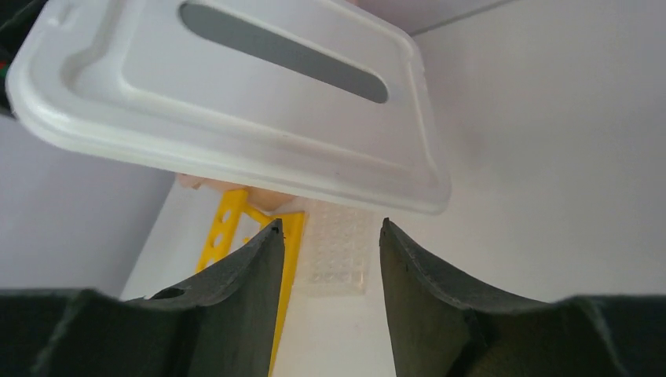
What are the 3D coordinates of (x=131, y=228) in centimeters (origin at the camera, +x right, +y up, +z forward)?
(-43.7, -8.6, 71.9)

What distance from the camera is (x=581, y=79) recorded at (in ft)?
1.137

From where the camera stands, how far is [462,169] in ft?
1.216

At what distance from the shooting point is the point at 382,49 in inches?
12.79

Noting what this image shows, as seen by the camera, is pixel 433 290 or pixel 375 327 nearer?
pixel 433 290

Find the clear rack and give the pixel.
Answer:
(339, 252)

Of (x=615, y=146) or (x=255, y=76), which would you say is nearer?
(x=255, y=76)

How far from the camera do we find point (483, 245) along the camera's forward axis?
0.320 meters

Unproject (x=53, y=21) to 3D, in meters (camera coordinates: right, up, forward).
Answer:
(-0.143, 0.085, 0.170)

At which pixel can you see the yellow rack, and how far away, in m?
[228, 223], 0.412 m

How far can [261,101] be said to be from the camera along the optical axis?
0.710 feet

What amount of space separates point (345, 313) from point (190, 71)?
0.283 metres

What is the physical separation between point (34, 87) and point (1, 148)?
1.955ft

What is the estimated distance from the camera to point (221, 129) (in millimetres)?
195

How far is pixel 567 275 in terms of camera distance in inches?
10.62

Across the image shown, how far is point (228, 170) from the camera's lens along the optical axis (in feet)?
0.624

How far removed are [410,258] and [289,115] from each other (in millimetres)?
152

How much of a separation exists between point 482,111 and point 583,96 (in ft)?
0.315
